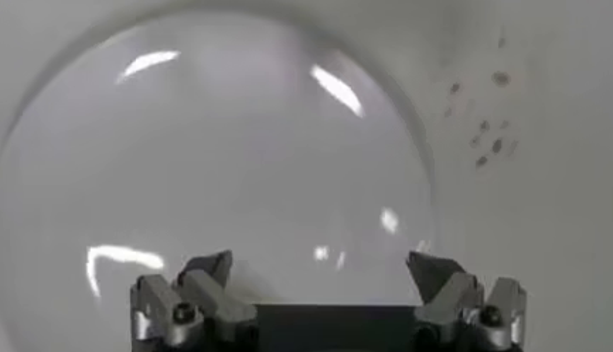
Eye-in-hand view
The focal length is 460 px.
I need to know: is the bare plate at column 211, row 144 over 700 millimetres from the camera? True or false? False
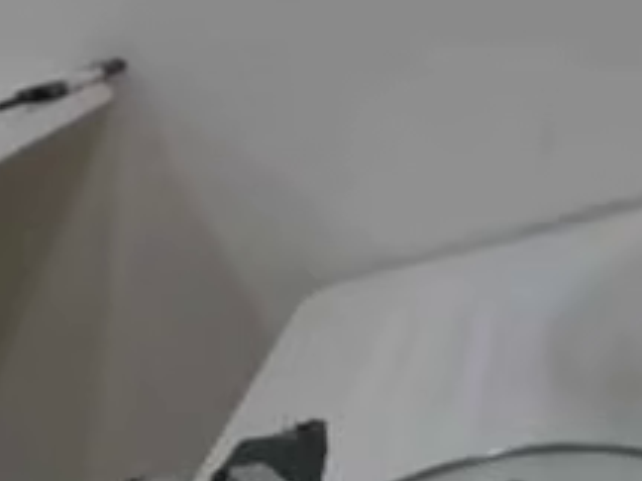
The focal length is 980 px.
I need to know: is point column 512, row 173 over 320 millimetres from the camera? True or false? True
